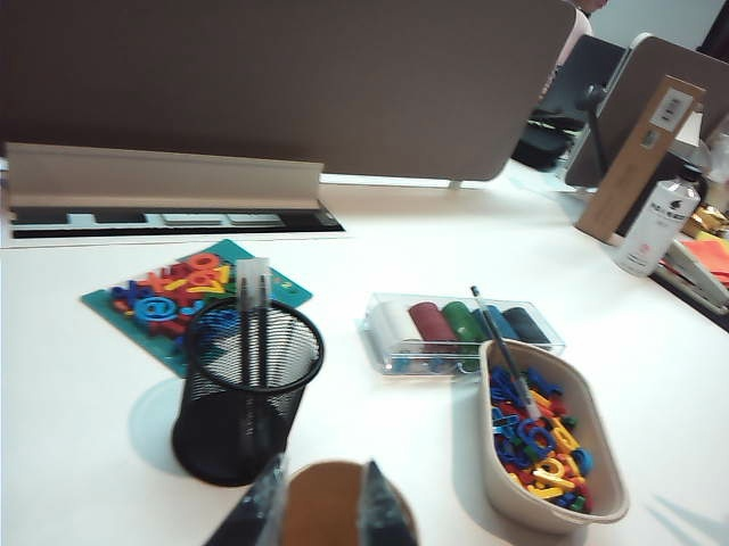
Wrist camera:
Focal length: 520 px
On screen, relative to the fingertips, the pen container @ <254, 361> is higher.
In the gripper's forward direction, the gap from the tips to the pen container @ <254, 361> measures 22 centimetres.
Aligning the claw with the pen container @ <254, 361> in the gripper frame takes 8 centimetres left and 15 centimetres down.
